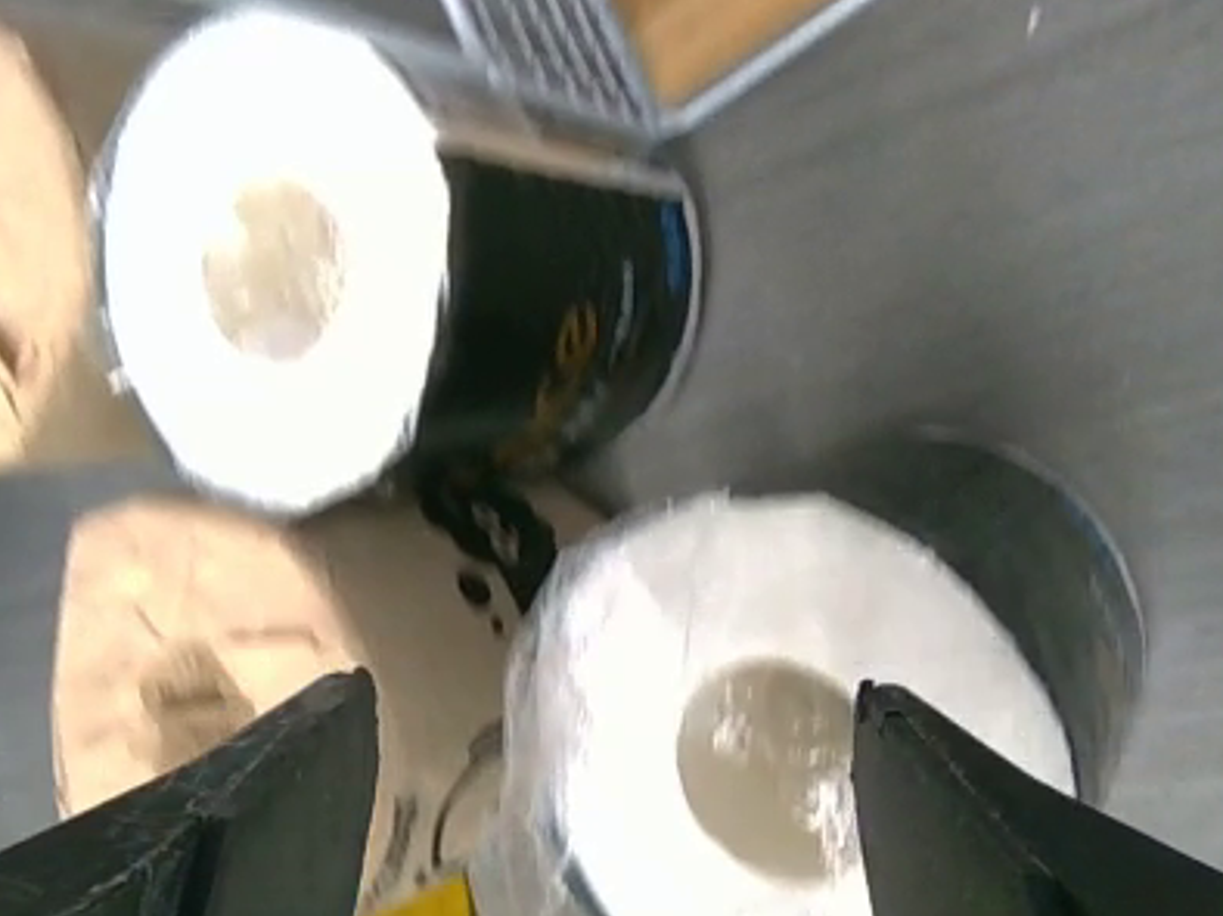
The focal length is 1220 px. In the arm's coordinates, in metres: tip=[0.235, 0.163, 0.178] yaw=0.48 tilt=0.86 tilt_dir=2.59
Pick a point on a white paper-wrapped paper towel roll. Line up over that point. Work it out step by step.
White paper-wrapped paper towel roll: pixel (696, 653)
Going straight down, the gripper lands at: (791, 621)
Offset right in the image ≈ -0.016 m
Offset up in the image ≈ -0.007 m
Image right, in the arm's axes = (cos(yaw), sin(yaw)) = (cos(0.48), sin(0.48)) = (0.887, 0.462)
Image up, in the arm's axes = (-sin(yaw), cos(yaw)) = (-0.462, 0.887)
Move = offset right · image right + offset up · image up = -0.016 · (0.887, 0.462) + (-0.007) · (-0.462, 0.887) = (-0.011, -0.014) m
Goal = tip + move = (0.235, 0.163) + (-0.011, -0.014) = (0.224, 0.149) m
Length of the move = √((-0.011)² + (-0.014)²) = 0.018 m
Lined up to begin with (within 0.02 m)? 0.018 < 0.02, so yes
